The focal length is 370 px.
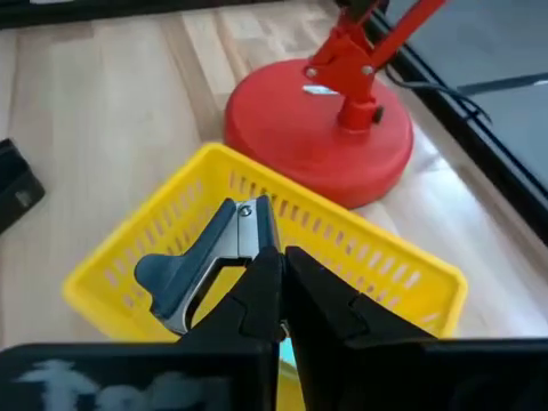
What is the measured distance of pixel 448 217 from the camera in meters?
0.273

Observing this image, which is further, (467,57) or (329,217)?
(467,57)

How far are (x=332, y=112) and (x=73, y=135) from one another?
202mm

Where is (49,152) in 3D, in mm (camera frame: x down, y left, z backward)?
(-40, 168, -269)

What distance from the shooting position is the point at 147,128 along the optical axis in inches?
11.55

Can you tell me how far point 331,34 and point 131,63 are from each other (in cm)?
20.1

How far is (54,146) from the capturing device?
272 millimetres

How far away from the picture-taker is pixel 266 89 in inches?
11.65

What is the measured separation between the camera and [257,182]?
21.2 cm

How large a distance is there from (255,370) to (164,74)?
1.121 feet

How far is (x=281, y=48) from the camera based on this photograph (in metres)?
0.376

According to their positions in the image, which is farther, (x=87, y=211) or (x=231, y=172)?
(x=87, y=211)

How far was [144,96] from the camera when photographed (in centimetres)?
31.5

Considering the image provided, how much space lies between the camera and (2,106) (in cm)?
29.1

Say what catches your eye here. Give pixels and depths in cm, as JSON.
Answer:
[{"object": "yellow basket", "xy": [370, 268], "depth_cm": 20.8}, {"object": "staple remover", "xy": [204, 263], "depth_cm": 13.9}]

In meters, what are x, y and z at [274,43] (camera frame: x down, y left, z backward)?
(-0.166, 0.000, -0.381)

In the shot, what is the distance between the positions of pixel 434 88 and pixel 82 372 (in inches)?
14.27

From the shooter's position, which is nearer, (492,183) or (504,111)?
(492,183)
